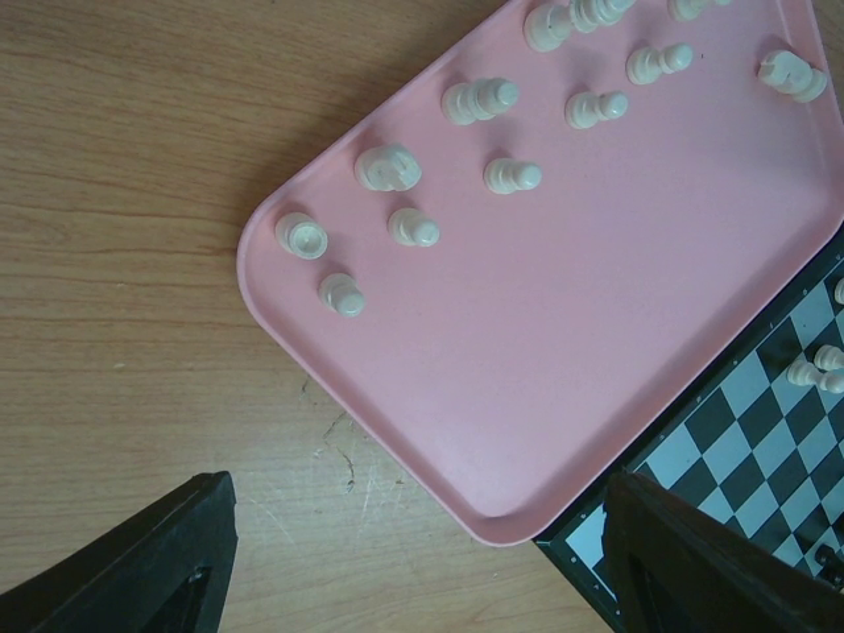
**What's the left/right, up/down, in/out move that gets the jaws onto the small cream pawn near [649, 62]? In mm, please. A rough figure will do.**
Right by 105 mm, up by 80 mm, forward by 192 mm.

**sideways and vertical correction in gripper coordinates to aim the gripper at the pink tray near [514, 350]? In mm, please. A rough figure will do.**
Right by 47 mm, down by 50 mm.

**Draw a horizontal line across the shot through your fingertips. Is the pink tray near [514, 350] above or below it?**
Above.

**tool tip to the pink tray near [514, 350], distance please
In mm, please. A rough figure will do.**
~170 mm.

